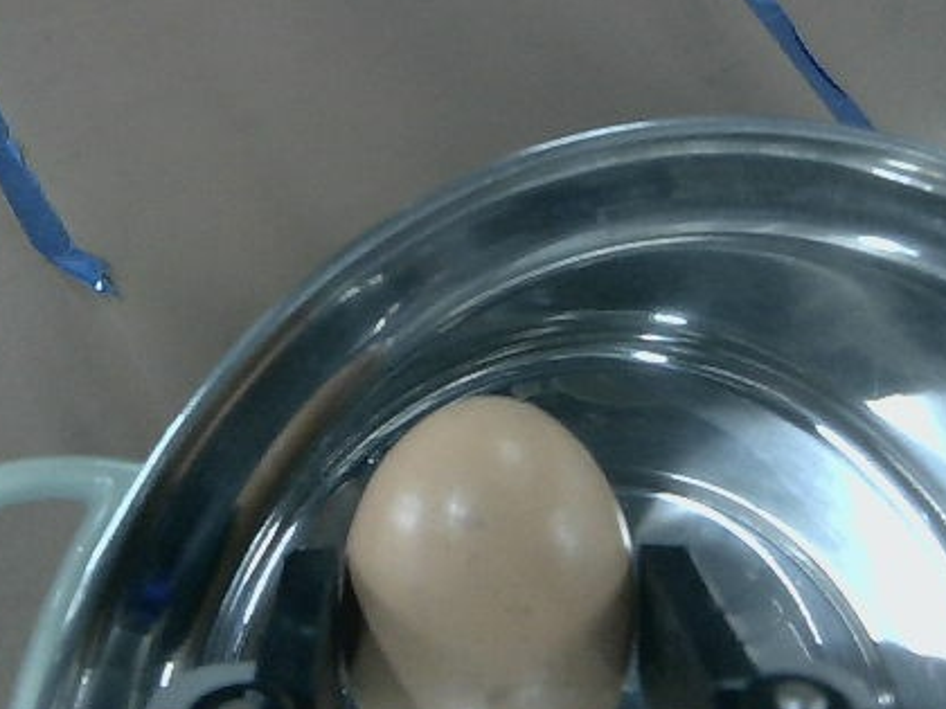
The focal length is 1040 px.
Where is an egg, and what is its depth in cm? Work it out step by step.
Pixel: (492, 572)
Edges: (352, 585), (631, 585)
Apparent size = 631 − 352 = 279 px
True size ≈ 3.9 cm
Distance from the camera = focal length × true size ÷ apparent size = 1040 × 3.9 ÷ 279 = 14.5 cm
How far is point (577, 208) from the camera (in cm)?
18.4
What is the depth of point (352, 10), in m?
0.332
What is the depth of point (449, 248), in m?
0.179
